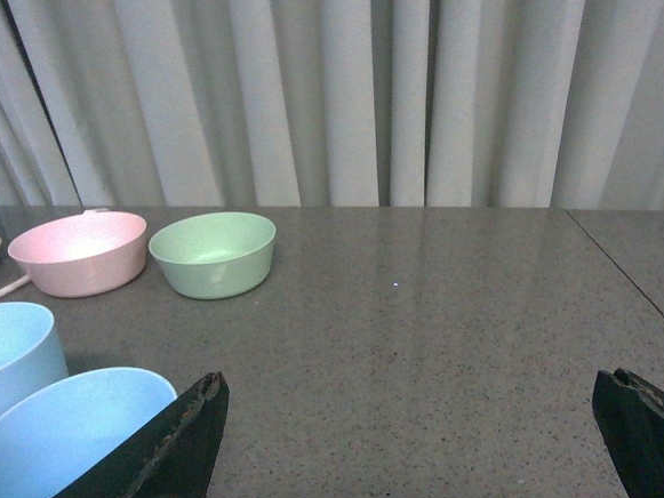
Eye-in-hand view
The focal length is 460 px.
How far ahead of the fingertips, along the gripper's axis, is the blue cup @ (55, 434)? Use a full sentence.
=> Looking down the gripper's axis, the fingertips are behind the blue cup @ (55, 434) by 6.6 cm.
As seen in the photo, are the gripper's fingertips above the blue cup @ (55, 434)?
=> Yes.
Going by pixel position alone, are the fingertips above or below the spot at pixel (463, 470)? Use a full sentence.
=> The fingertips appear above the spot at pixel (463, 470) in the picture.
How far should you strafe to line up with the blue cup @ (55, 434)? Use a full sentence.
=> To line the gripper up with the blue cup @ (55, 434), it needs to move 14.7 cm left.
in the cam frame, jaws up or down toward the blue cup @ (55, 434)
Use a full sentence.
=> Seen from the hand camera, aiming at the blue cup @ (55, 434) calls for a shift down.
